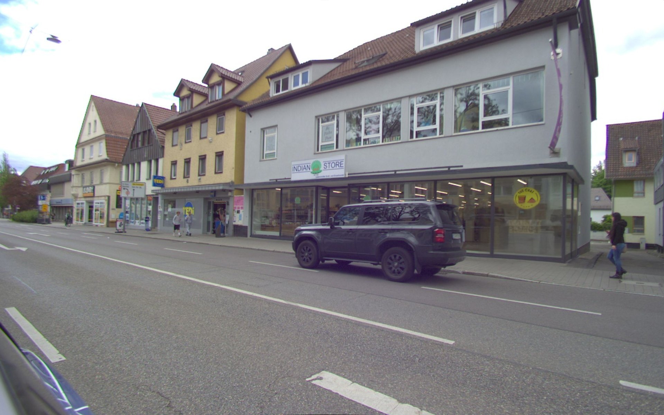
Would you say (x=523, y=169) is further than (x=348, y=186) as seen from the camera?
No

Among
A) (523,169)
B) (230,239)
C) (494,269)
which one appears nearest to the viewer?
(494,269)

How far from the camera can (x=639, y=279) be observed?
8.89 m

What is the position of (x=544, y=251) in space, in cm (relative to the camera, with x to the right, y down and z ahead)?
(731, 148, 1158)

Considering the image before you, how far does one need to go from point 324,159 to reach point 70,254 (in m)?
10.7

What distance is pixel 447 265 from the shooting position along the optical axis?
23.8 feet

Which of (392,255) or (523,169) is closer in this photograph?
(392,255)

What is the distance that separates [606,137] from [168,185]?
45.6 meters

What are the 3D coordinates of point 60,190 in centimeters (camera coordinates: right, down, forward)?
(-4802, -283, 6218)

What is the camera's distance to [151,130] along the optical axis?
31111mm

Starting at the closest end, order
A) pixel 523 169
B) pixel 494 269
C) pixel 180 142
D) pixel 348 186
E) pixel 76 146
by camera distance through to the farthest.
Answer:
pixel 494 269
pixel 523 169
pixel 348 186
pixel 180 142
pixel 76 146

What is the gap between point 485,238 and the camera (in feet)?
22.3

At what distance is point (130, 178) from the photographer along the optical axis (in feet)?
111

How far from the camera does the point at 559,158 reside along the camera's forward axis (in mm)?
11243

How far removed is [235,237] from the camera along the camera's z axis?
2222 cm

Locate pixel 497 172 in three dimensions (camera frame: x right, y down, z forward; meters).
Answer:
(5.75, -1.10, 11.63)

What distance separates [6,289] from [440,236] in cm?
868

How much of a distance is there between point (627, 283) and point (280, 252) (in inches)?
444

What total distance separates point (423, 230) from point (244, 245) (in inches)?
466

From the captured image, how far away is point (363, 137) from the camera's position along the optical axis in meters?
16.4

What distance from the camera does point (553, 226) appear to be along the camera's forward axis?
1143cm

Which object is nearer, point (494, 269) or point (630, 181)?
point (494, 269)

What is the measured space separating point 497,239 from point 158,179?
2822 cm
